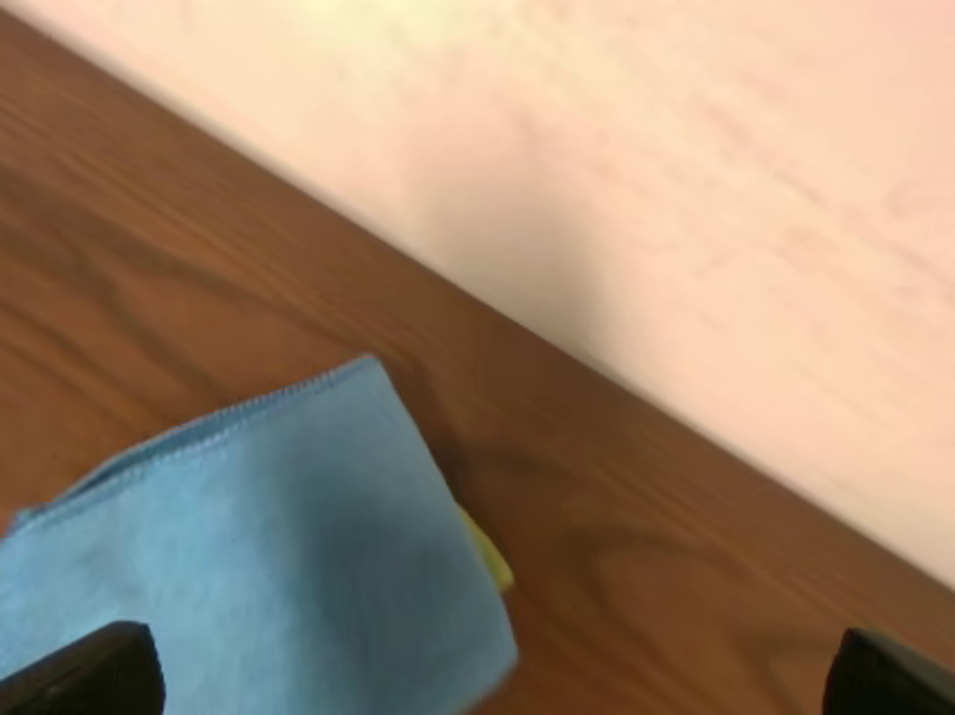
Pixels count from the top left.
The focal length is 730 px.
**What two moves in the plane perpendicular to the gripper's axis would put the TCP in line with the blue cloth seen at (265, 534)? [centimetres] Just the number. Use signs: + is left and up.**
+7.0, -6.7

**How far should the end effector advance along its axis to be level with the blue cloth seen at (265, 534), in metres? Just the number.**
0.120

